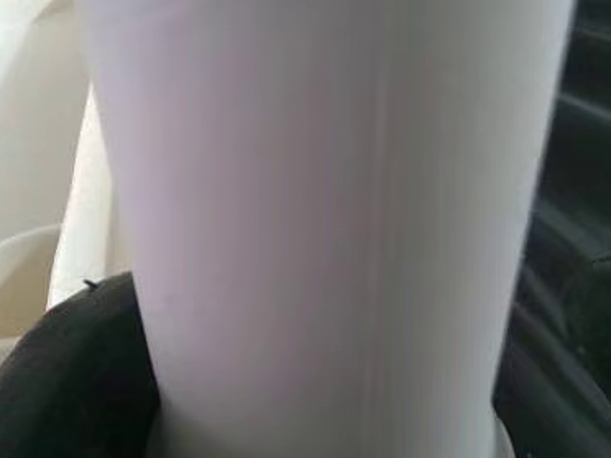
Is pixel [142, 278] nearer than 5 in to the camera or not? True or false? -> true
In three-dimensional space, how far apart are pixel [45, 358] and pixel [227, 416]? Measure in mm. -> 19 mm
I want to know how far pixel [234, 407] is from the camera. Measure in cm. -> 6 cm
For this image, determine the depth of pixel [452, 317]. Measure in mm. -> 61 mm
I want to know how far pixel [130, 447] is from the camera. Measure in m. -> 0.07 m
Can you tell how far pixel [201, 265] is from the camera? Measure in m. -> 0.06 m
